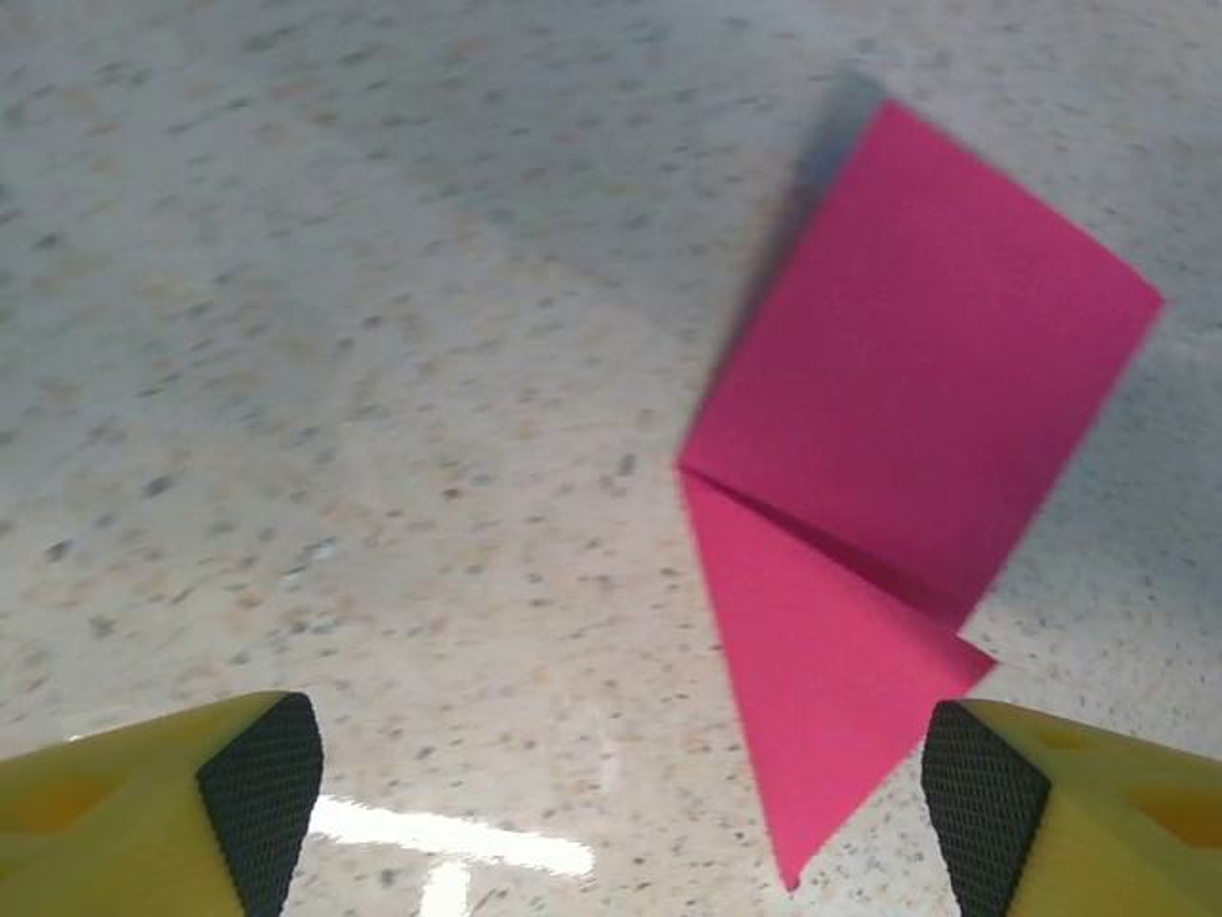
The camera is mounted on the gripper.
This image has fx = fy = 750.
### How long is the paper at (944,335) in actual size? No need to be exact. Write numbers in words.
fifteen centimetres

